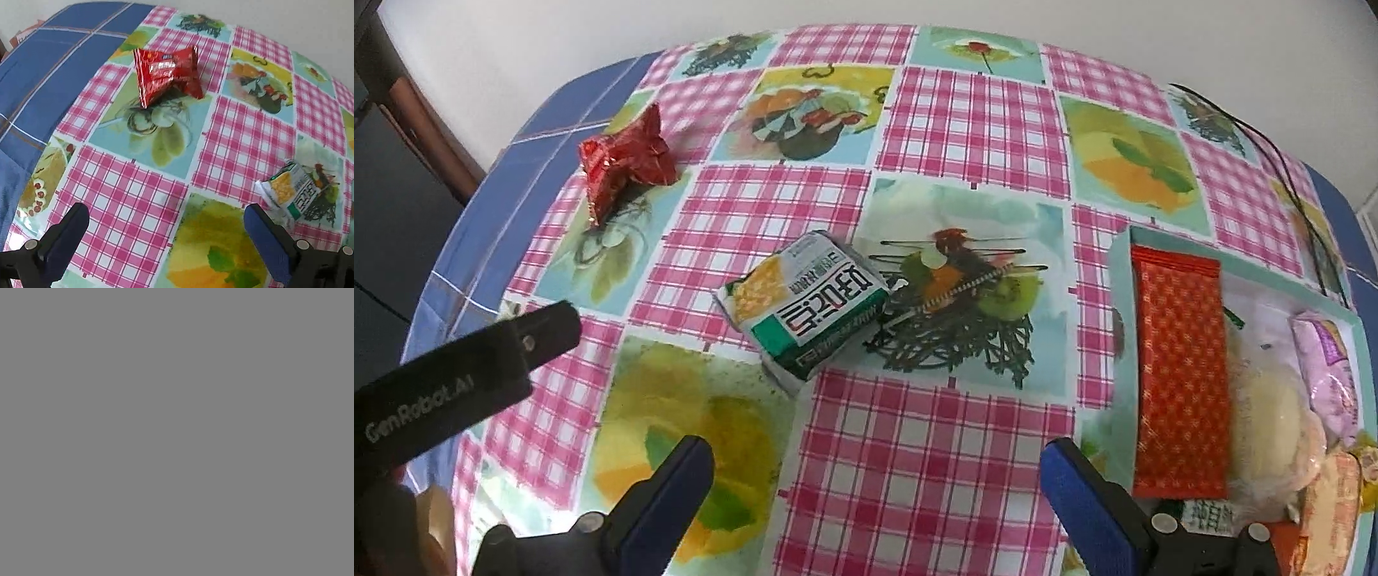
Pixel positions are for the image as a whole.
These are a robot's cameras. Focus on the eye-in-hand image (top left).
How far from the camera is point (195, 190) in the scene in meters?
0.181

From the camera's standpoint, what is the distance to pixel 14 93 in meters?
0.213

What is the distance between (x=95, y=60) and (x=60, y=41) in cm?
12.3

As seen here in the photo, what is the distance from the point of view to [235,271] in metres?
0.148

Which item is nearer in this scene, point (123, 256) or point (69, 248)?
point (69, 248)

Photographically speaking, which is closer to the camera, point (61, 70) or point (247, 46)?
point (61, 70)

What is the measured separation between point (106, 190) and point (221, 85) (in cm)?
19.3

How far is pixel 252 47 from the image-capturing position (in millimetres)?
284

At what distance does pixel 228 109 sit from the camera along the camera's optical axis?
225mm

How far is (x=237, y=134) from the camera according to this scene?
0.212 metres

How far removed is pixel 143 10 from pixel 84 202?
1.242ft

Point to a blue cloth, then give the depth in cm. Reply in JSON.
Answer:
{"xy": [13, 94], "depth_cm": 21.2}

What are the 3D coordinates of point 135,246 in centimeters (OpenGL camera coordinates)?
(-3.7, -9.4, -15.2)

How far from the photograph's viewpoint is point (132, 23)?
0.298m

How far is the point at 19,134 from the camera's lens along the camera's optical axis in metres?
0.185

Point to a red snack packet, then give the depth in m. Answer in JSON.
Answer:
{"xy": [166, 76], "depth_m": 0.193}

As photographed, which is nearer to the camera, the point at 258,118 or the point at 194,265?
the point at 194,265

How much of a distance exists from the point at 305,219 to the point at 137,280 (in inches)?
7.84

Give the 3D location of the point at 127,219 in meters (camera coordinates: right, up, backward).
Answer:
(-0.046, -0.070, -0.162)
